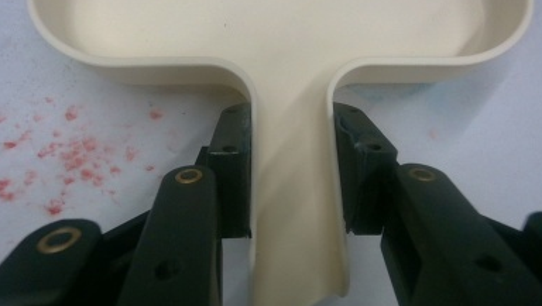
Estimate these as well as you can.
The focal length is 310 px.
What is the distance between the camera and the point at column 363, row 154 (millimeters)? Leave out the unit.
72
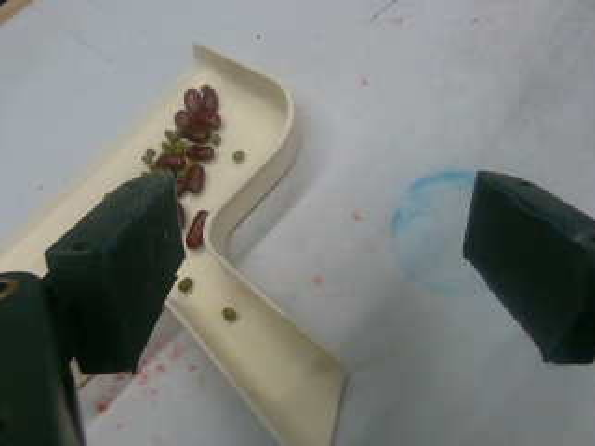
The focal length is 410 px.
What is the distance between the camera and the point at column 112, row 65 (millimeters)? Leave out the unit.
259
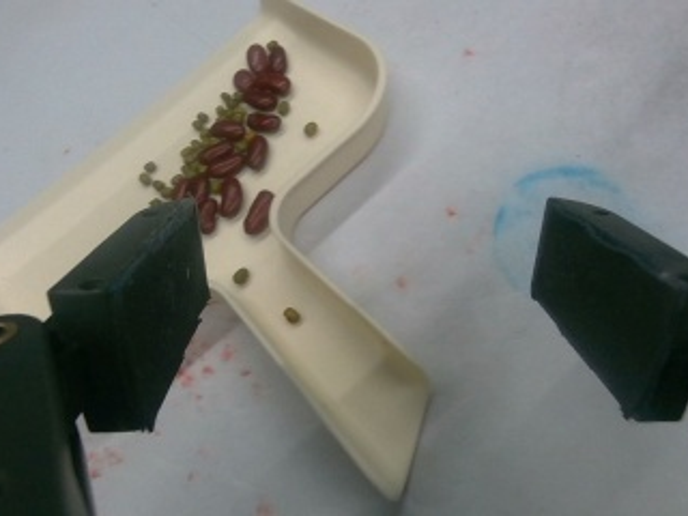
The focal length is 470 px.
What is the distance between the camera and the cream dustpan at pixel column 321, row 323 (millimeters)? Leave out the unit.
147
